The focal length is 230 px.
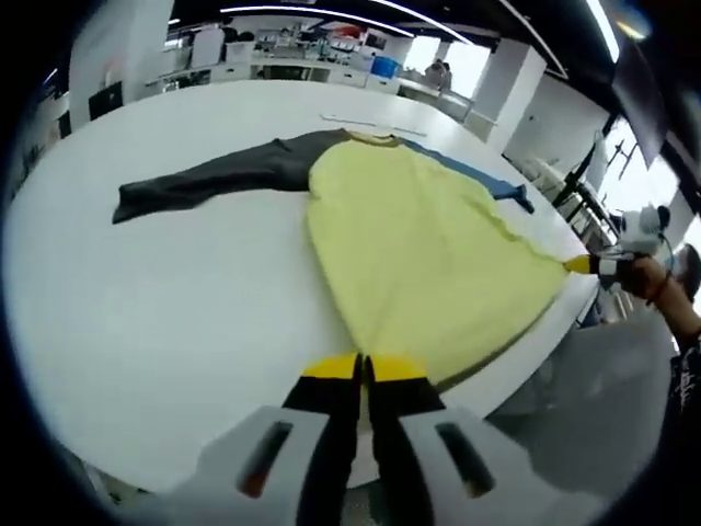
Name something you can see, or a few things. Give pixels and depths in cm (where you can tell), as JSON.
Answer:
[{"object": "dark grey sleeve", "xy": [208, 181], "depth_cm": 22.0}, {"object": "blue sleeve", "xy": [482, 175], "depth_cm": 48.2}, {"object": "thin pale strip", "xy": [367, 121], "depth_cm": 51.1}, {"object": "long-sleeved garment", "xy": [416, 241], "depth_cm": 23.5}, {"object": "white table", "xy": [164, 318]}]

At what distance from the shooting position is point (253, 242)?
7.79 inches

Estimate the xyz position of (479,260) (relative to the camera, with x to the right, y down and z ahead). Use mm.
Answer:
(139, 3, 247)

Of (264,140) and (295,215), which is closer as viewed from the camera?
(295,215)

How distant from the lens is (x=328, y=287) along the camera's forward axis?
0.618 ft

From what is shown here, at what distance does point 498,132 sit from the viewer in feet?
11.22

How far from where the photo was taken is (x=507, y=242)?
0.991 ft

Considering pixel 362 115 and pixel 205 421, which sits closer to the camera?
pixel 205 421

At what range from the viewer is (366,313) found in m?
0.17

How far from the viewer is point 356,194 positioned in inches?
10.79

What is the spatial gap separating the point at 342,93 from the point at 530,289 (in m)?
0.85

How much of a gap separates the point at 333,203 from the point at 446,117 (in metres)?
1.02

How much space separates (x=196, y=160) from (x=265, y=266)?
23.3cm

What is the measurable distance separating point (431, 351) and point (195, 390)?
0.17 m

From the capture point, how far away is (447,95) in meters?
2.26

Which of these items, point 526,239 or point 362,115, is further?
point 362,115

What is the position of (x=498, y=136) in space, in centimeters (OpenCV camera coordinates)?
(272.4, -239.6, 350.8)

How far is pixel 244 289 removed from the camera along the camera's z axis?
16.7cm
